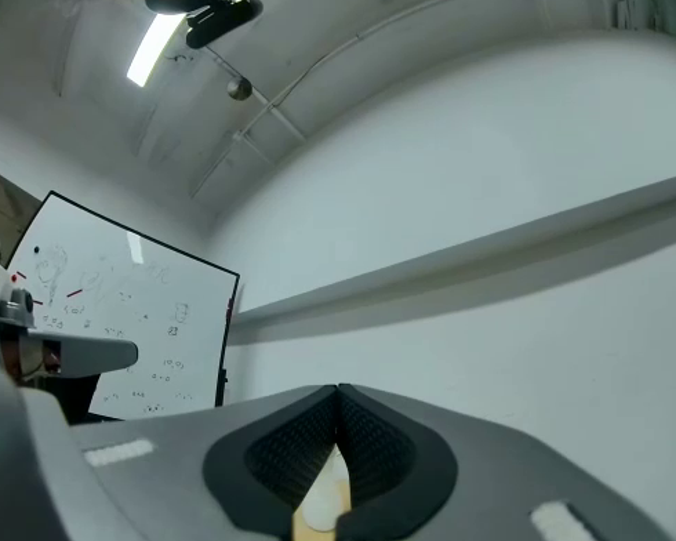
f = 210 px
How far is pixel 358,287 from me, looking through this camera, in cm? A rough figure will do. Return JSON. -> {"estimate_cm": 80}
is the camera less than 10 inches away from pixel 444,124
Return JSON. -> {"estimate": false}
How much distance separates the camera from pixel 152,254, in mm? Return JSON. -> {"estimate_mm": 842}
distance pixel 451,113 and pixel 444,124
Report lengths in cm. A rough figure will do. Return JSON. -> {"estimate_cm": 10}
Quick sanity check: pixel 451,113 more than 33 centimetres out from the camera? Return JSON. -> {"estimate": true}
